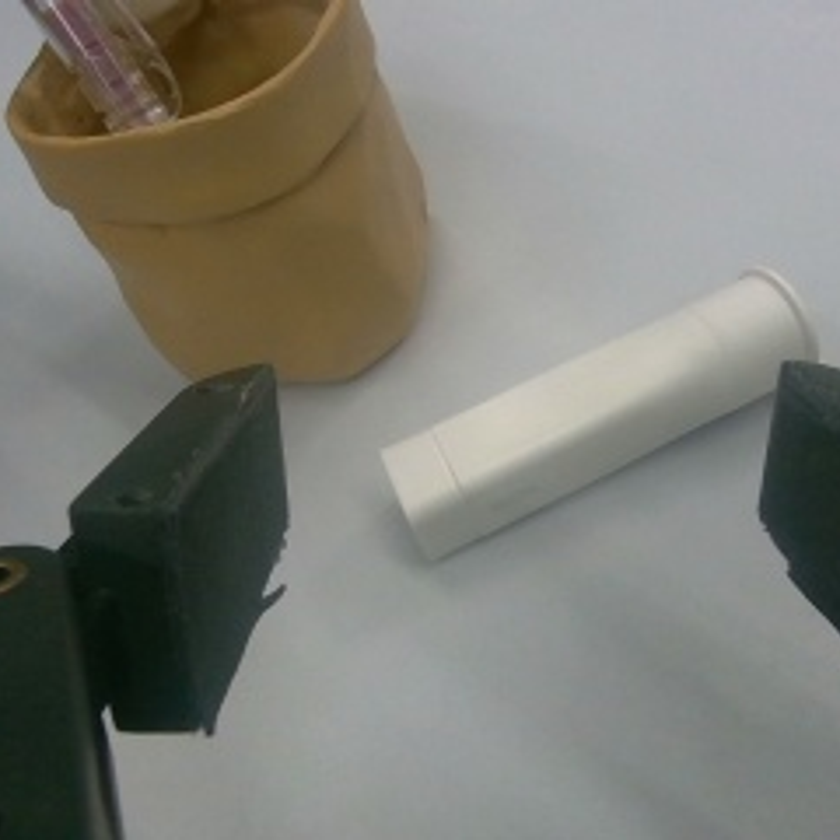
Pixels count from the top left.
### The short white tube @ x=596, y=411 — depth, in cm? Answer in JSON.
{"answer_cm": 15}

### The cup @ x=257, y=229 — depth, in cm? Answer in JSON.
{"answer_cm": 15}

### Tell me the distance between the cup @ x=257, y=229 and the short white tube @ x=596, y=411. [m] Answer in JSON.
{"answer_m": 0.07}

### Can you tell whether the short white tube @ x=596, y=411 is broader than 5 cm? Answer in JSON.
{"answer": false}

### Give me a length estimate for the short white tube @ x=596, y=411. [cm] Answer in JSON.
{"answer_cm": 9}

